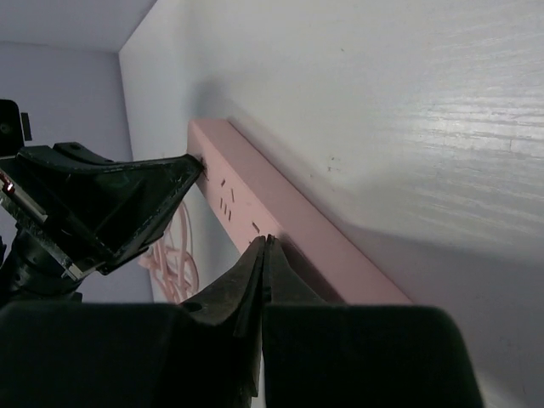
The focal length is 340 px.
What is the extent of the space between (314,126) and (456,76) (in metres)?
0.07

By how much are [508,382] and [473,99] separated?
0.259 ft

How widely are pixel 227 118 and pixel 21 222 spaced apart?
0.491 ft

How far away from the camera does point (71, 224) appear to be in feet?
0.71

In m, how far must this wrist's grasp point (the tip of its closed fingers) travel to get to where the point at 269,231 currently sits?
0.006

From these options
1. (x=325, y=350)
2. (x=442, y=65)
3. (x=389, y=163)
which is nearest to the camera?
(x=325, y=350)

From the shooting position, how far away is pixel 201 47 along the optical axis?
0.800 feet

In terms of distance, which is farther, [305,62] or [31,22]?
[31,22]

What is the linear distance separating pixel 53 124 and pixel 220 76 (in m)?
0.50

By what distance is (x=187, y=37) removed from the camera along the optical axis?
26.3 centimetres

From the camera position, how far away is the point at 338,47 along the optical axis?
126 millimetres

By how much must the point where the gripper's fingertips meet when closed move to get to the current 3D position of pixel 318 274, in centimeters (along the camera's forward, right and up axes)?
(-2.4, 2.0, -0.8)

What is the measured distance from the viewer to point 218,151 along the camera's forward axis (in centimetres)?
18.8

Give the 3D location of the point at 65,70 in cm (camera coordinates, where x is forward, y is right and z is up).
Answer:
(57.2, -37.0, 22.8)

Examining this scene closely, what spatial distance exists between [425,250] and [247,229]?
0.291 feet

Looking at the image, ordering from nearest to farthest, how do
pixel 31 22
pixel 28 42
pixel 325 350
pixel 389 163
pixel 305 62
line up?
pixel 325 350 → pixel 389 163 → pixel 305 62 → pixel 31 22 → pixel 28 42

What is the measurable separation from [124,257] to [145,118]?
0.930 ft

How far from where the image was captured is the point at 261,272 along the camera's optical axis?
103 millimetres

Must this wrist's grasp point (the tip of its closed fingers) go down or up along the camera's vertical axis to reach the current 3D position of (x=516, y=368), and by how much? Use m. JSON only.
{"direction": "down", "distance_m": 0.027}

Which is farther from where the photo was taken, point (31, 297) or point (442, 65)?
point (31, 297)

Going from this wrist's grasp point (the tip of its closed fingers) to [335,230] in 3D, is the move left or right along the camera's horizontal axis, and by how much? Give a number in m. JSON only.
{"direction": "right", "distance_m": 0.029}

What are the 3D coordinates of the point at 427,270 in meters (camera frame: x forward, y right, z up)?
(0.109, 0.049, -0.023)

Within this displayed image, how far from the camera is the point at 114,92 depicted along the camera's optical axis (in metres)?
0.62

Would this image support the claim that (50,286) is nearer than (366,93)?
No

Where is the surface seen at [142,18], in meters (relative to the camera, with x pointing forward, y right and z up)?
(0.395, -0.164, 0.220)

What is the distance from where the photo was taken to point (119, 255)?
0.727 ft

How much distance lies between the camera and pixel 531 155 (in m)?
0.08
